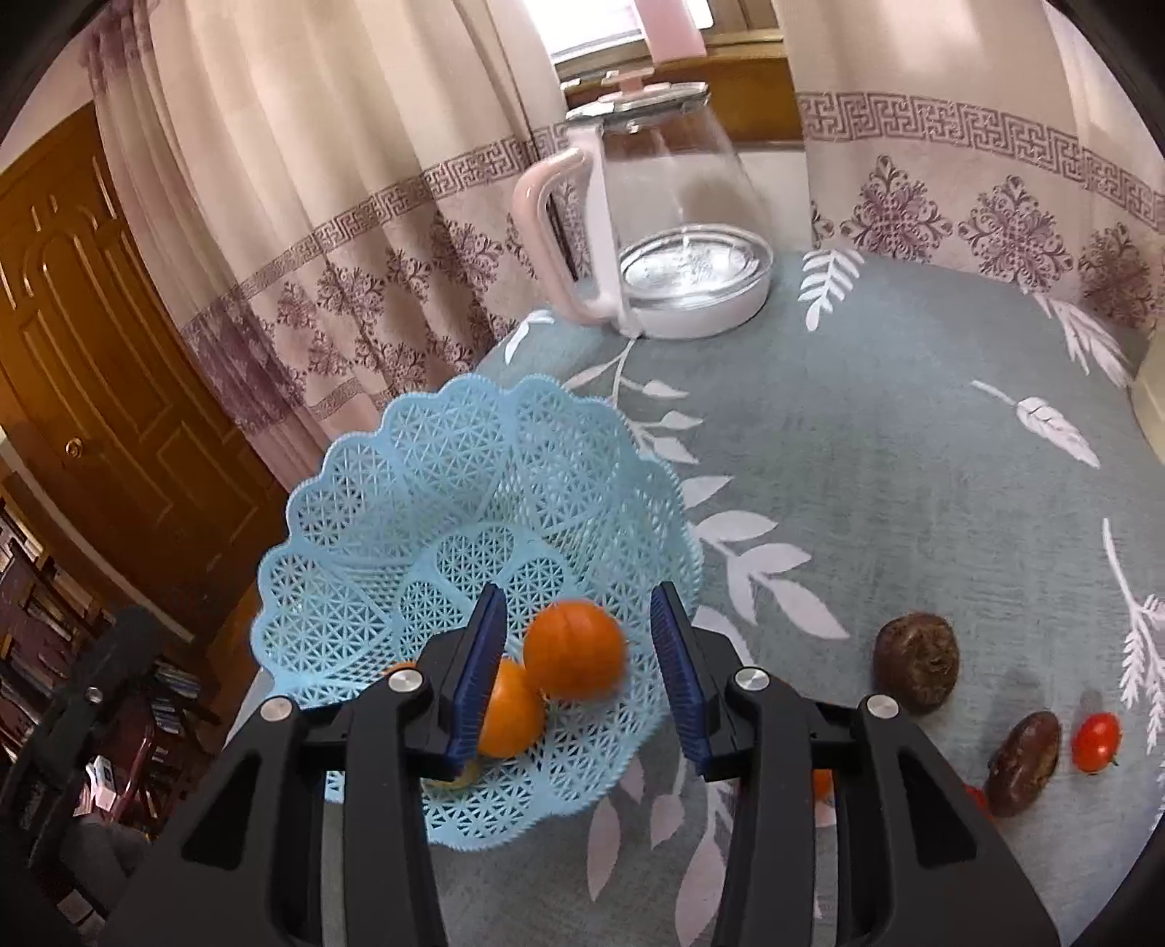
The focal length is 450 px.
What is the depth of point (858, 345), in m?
0.263
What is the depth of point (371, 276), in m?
0.631
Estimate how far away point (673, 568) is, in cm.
15.9
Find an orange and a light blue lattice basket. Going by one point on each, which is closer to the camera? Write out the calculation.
Orange: at (576, 649), depth ≈ 14.6 cm
Light blue lattice basket: at (528, 488), depth ≈ 24.5 cm
Comparison: 14.6 < 24.5
Answer: orange
